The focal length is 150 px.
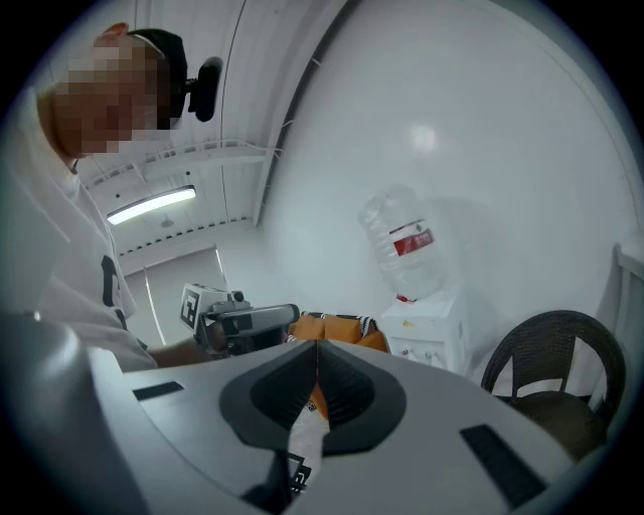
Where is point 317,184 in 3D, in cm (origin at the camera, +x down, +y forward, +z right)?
(-73.2, 130.4, -1.3)

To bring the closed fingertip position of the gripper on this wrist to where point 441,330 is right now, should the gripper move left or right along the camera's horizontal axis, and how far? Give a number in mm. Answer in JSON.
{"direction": "right", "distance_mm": 423}

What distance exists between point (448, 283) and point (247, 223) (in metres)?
3.621

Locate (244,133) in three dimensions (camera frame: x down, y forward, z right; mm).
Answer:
(-1550, 1363, -883)

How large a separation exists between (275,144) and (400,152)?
5.215 feet

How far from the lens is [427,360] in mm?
475

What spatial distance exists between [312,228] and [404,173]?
1.064 metres

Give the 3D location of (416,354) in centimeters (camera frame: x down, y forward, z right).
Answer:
(37.7, 51.9, 40.6)

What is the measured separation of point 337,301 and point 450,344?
119.3 cm

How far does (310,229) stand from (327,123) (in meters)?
1.017

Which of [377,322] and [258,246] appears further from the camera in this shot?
[258,246]

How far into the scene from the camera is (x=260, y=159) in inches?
67.89

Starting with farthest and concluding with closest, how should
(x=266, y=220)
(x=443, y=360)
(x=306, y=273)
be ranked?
(x=266, y=220), (x=306, y=273), (x=443, y=360)

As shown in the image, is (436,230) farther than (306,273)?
No

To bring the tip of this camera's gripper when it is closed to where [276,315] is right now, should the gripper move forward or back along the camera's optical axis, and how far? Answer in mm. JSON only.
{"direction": "forward", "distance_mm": 71}

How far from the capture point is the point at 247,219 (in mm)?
3260

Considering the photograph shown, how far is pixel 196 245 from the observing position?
108.52 inches

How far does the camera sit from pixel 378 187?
0.818 meters

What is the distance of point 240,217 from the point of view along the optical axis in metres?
3.125

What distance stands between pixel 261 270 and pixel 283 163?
2.101 m

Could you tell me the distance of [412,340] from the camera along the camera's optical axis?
0.527 metres

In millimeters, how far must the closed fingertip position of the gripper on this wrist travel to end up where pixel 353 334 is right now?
1150

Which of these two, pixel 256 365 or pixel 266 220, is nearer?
pixel 256 365

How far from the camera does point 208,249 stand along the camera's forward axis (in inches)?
115.01

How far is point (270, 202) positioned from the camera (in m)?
2.501

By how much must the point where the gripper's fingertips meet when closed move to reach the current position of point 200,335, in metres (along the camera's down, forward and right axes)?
(0.048, 0.067, -0.161)

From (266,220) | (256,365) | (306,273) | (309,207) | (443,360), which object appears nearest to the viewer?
(256,365)
